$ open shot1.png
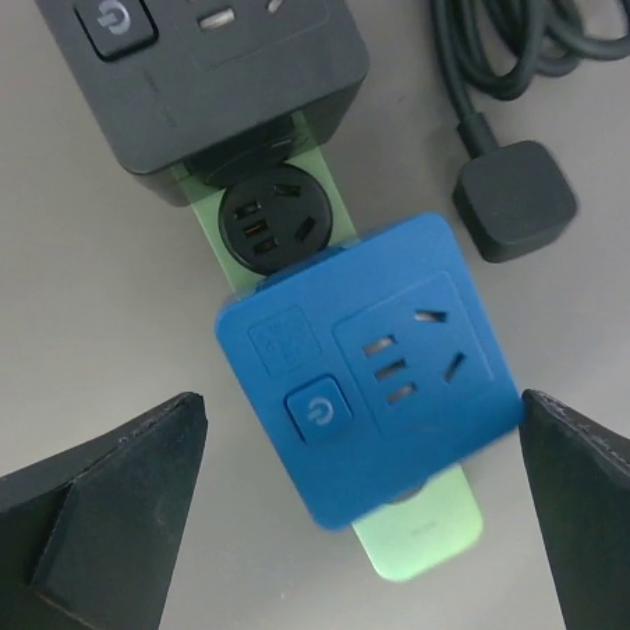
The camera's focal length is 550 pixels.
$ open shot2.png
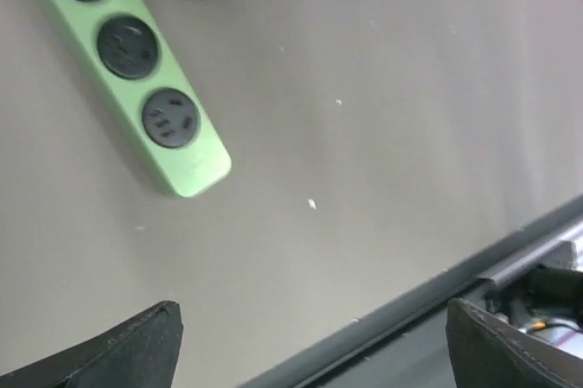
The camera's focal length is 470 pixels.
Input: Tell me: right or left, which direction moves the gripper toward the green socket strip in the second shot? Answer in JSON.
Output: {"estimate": "left"}
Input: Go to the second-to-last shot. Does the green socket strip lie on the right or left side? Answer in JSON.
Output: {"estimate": "right"}
